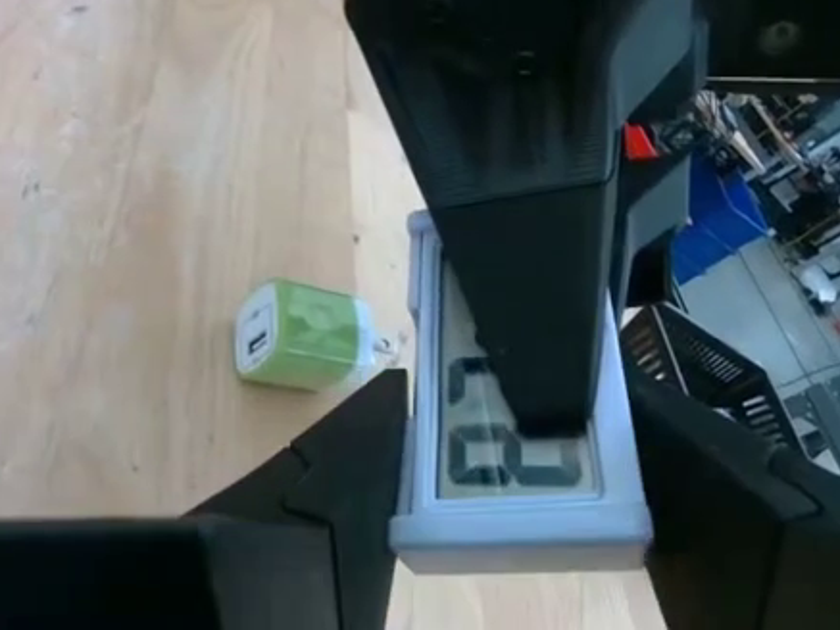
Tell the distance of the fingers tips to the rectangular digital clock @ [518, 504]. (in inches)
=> Roughly 1.0 in.
